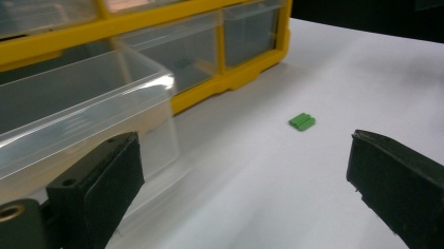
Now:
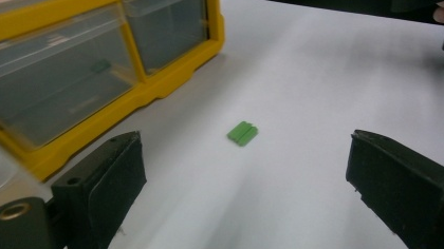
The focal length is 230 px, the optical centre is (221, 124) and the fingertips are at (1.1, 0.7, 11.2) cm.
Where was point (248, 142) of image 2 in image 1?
[307, 128]
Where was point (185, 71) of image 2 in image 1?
[253, 71]
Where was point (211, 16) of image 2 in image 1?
[280, 30]
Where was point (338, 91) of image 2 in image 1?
[392, 99]
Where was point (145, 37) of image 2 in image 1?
[229, 38]
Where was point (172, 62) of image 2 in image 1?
[244, 63]
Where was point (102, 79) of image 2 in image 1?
[186, 70]
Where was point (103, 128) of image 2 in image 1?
[187, 104]
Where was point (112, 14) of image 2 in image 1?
[214, 16]
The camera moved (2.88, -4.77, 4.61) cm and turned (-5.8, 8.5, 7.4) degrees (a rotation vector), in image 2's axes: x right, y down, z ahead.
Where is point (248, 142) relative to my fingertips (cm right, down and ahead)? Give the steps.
Match in image 1: (307, 128)
Lens distortion: small
With the camera's turn undone = (307, 128) rotated by (5.8, -8.5, -7.4) degrees = (269, 96)
Parallax in y = 96 − 142 = -46 px
Pixels from centre = 96 − 124 = -28 px
Depth = (focal length × move down − pixels from centre × move ahead) / parallax = (230 × (-4.77) − (-28) × 4.61) / (-46) = (-1097.1 − (-129.08)) / (-46) = -968.02 / (-46) = 21.0 cm
Right of the camera = (x − centre x) × depth / focal length = (248 − 221) × 21.0 / 230 = 2.5 cm
Down from the camera = (y − centre y) × depth / focal length = (142 − 124) × 21.0 / 230 = 1.6 cm
From the fingertips = (right, down, depth) − fingertips = (2.5, 1.6, 21.0) − (1.1, 0.7, 11.2) = (1.4, 0.9, 9.8) cm
Between the fingers? no
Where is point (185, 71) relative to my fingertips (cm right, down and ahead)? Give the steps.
Match in image 1: (253, 71)
Lens distortion: small
With the camera's turn undone = (253, 71) rotated by (5.8, -8.5, -7.4) degrees = (210, 45)
Parallax in y = 45 − 71 = -26 px
Pixels from centre = 45 − 124 = -79 px
Depth = (focal length × move down − pixels from centre × move ahead) / parallax = (230 × (-4.77) − (-79) × 4.61) / (-26) = (-1097.1 − (-364.19)) / (-26) = -732.91 / (-26) = 28.2 cm
Right of the camera ≈ -4.4 cm
Down from the camera ≈ -6.7 cm
From the fingertips = (right, down, depth) − fingertips = (-4.4, -6.7, 28.2) − (1.1, 0.7, 11.2) = (-5.5, -7.4, 17.0) cm
Between the fingers? no
